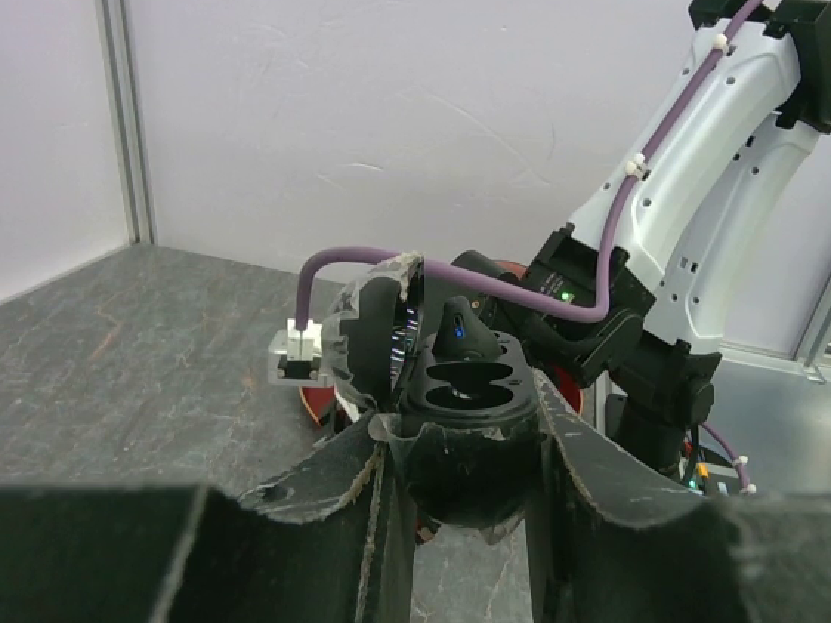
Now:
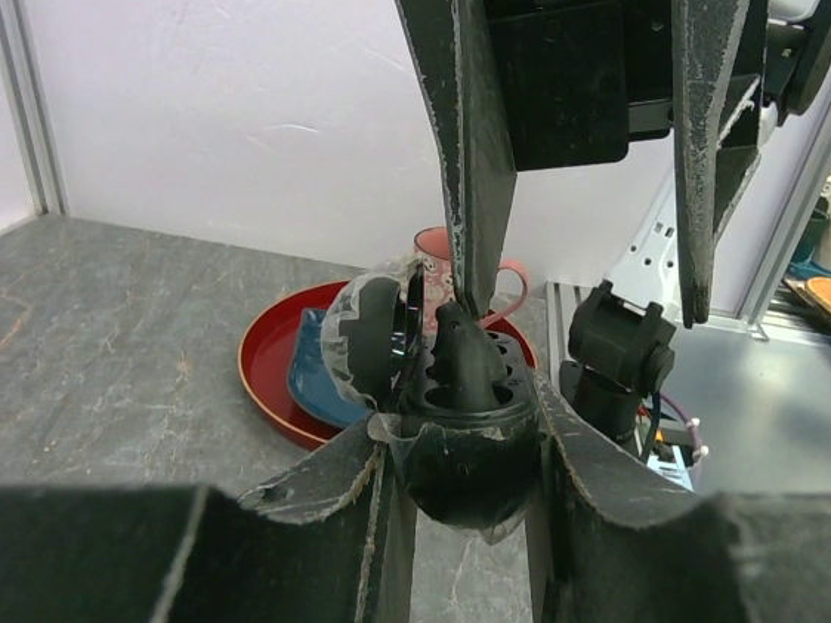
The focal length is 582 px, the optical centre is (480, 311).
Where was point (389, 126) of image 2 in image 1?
[448, 166]
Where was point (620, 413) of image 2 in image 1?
[664, 447]
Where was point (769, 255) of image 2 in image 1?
[825, 298]
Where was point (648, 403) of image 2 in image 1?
[688, 436]
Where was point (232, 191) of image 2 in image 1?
[302, 224]
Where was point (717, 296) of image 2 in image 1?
[772, 338]
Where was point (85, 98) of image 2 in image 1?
[178, 140]
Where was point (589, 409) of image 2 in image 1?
[633, 441]
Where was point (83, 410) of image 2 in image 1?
[159, 417]
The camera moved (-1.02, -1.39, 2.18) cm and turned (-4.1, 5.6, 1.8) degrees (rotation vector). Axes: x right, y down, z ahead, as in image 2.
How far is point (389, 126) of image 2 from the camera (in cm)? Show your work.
Same point in image 1: (448, 166)
Lens distortion: small
With the camera's turn undone = (448, 166) rotated by (4.1, -5.6, -1.8) degrees = (384, 121)
Shift in x = 384 − 389 = -5 px, too small to triangulate
Depth by eye ≈ 74.6 cm
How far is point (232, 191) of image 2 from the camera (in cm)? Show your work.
Same point in image 1: (302, 224)
Lens distortion: small
With the camera's turn undone = (302, 224) rotated by (4.1, -5.6, -1.8) degrees = (231, 184)
Shift in y = 184 − 191 = -7 px, too small to triangulate
Depth by eye ≈ 80.2 cm
